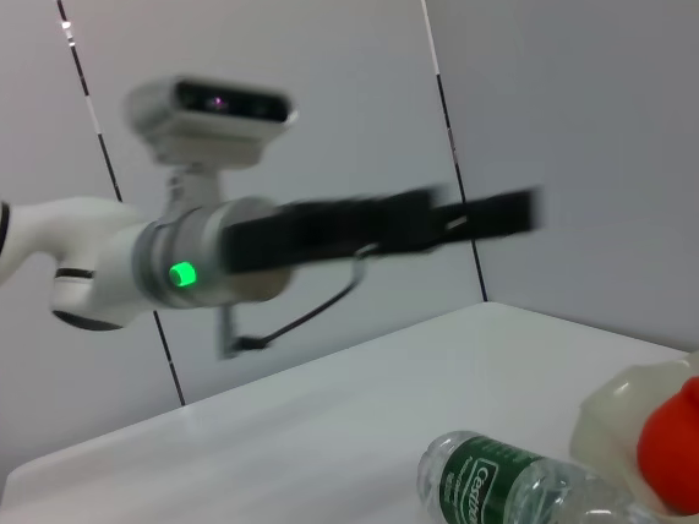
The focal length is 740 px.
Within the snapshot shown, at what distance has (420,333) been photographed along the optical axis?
89.4cm

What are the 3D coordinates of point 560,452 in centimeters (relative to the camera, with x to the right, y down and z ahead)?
(15.2, 13.8, 53.6)

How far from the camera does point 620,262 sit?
711 millimetres

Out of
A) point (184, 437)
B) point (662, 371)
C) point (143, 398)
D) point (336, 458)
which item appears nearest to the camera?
point (662, 371)

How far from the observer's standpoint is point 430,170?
3.038 ft

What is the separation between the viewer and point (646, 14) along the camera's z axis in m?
0.601

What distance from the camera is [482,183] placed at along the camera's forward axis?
35.43 inches

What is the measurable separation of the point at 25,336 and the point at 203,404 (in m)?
0.206

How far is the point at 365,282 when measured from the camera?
3.026 ft

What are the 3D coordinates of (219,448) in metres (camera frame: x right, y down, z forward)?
(-0.121, 0.175, 0.694)

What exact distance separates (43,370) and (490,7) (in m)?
0.622

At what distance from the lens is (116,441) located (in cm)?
77.7

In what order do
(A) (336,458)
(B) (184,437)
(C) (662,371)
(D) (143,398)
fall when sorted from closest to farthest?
(C) (662,371), (A) (336,458), (B) (184,437), (D) (143,398)

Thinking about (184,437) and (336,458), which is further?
(184,437)

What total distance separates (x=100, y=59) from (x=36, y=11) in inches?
2.94

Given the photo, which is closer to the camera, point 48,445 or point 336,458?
point 336,458

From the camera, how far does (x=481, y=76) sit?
840mm

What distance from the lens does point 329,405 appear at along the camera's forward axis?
733 millimetres

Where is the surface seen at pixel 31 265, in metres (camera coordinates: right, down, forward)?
(-0.344, 0.003, 0.813)

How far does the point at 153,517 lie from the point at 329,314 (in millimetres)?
376

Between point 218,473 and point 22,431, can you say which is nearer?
point 218,473

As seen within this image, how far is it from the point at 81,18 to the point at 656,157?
0.585 metres

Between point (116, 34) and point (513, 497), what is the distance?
0.638m
